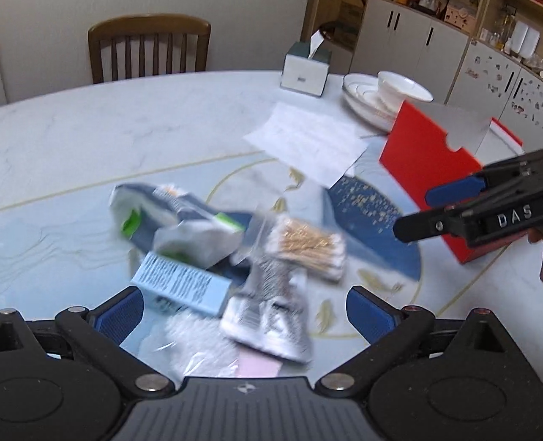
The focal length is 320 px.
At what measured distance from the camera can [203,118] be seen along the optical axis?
45.7 cm

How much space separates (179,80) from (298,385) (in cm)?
60.5

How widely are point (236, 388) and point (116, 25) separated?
3.932 feet

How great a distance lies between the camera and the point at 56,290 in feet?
0.727

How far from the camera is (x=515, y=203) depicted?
0.129 meters

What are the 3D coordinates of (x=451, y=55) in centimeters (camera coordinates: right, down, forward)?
(126.6, -111.3, 170.1)

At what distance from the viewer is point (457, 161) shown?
32.8 cm

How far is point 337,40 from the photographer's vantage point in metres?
2.593

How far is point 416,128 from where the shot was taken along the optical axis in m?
0.380

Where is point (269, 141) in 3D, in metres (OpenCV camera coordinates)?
(-0.002, -0.112, 0.439)

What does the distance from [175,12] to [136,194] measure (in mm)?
1092

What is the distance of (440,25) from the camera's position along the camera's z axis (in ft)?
5.526

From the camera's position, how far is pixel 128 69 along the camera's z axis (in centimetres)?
102.6

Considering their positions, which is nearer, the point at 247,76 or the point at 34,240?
the point at 34,240

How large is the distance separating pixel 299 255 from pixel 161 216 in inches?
4.85

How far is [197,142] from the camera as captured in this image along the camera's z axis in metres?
0.409

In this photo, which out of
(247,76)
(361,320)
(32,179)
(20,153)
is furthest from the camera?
(247,76)

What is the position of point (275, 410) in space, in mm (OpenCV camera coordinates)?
(1, 36, 53)

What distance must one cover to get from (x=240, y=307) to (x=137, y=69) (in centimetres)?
115.9

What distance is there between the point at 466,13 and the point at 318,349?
2477 mm

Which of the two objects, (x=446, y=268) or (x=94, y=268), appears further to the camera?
(x=446, y=268)

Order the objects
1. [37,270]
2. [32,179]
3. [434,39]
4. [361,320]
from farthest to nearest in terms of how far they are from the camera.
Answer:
1. [434,39]
2. [32,179]
3. [37,270]
4. [361,320]

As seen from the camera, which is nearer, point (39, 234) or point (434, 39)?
point (39, 234)
